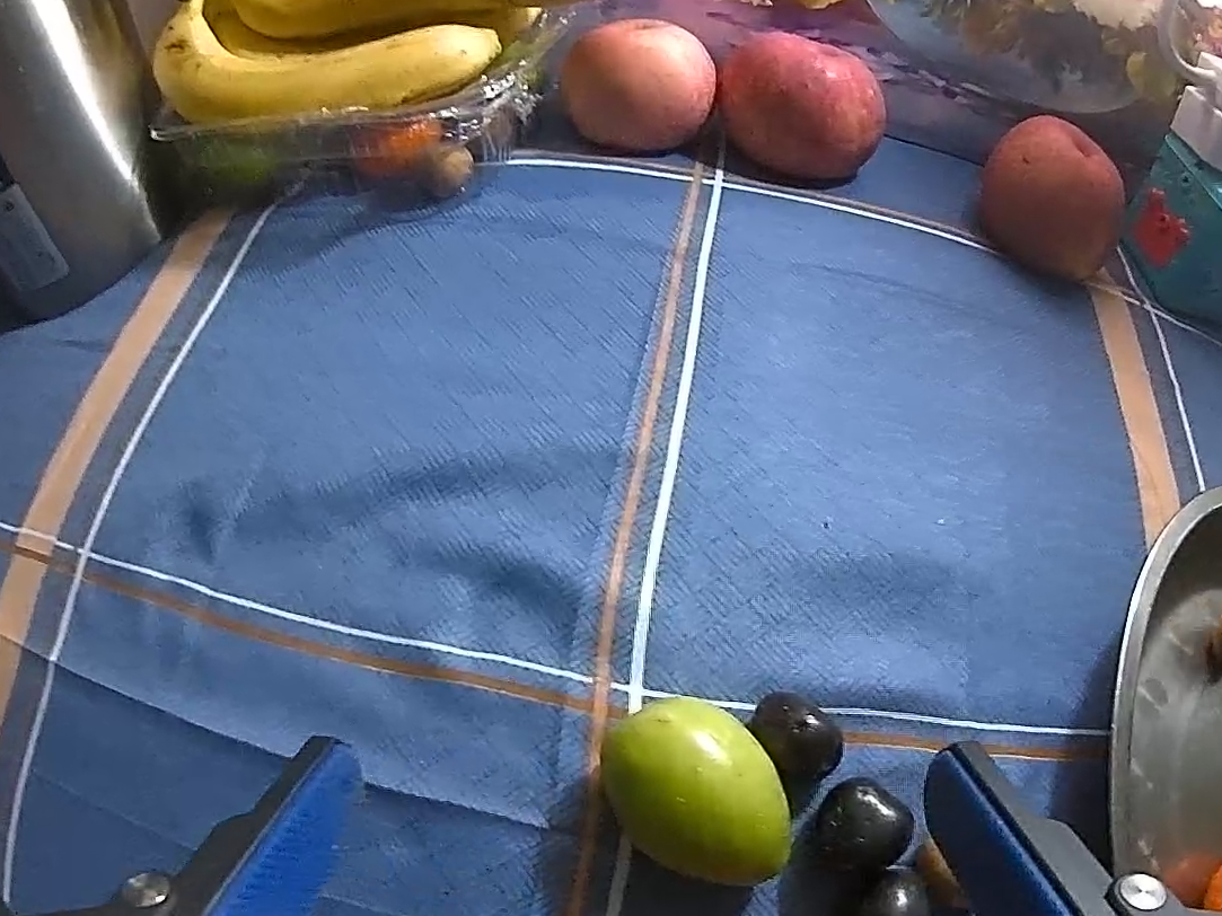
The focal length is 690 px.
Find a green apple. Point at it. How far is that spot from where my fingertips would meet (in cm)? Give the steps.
Where the fingertips would meet: pixel (634, 720), depth ≈ 13.1 cm
Green apple: pixel (691, 782), depth ≈ 14.9 cm
Forward = object depth - fingertip depth = 14.9 - 13.1 = 1.8 cm
Right of the fingertips ≈ 1.3 cm
Down from the fingertips ≈ 2.0 cm
Total distance = sqrt(forward^2 + right^2 + down^2) = sqrt(1.8^2 + 1.3^2 + 2.0^2) = 3.0 cm
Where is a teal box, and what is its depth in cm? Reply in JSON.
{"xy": [1198, 243], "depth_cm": 24.8}
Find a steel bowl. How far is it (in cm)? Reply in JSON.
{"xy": [1204, 777], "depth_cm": 18.3}
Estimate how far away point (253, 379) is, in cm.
22.6
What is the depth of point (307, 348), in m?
0.233
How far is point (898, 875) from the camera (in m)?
0.158
